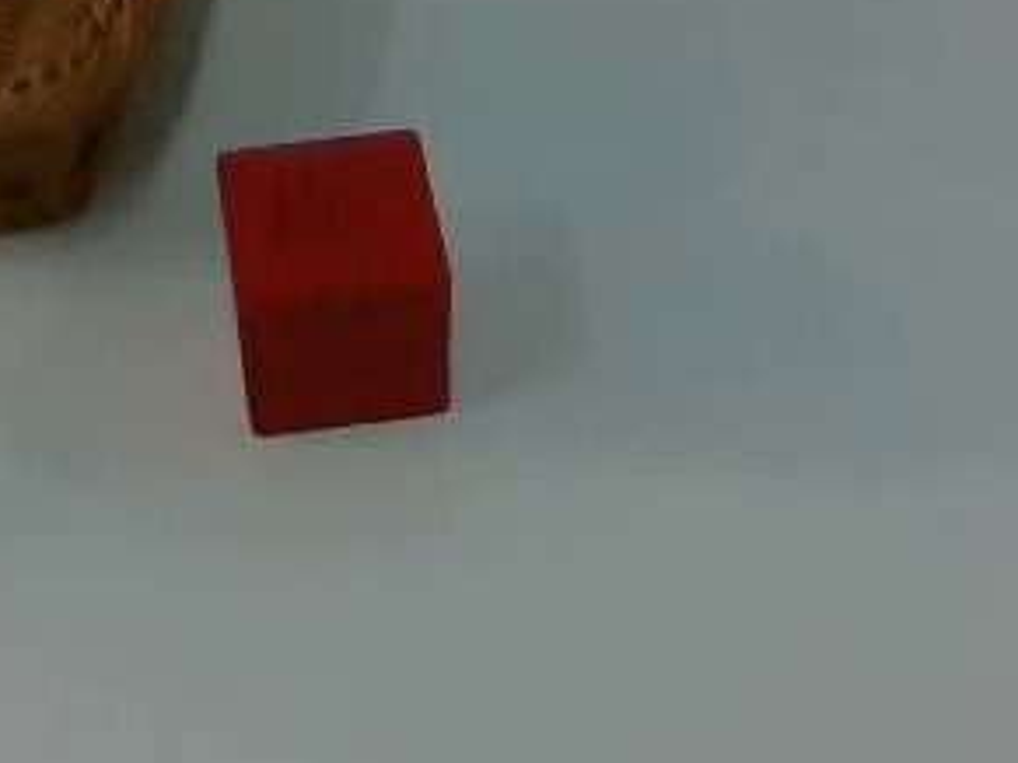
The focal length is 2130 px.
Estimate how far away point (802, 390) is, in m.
0.507
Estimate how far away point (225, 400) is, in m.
0.513
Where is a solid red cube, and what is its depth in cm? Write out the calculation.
Position in the image: (337, 253)
Endpoints: (323, 140), (359, 421)
Size in the image = √((359 − 323)² + (421 − 140)²) = 283 px
Physical size ≈ 6.7 cm
Distance from the camera = focal length × physical size ÷ size in the image = 2130 × 6.7 ÷ 283 = 50.4 cm
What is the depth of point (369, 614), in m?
0.471
